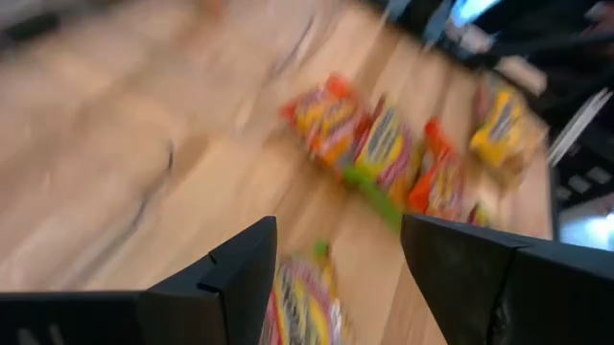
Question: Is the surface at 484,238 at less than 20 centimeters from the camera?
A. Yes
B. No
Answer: A. Yes

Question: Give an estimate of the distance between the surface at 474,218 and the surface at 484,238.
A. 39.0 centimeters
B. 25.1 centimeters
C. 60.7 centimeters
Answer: A. 39.0 centimeters

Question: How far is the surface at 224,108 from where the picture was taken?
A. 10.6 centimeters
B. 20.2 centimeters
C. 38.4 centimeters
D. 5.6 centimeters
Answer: C. 38.4 centimeters

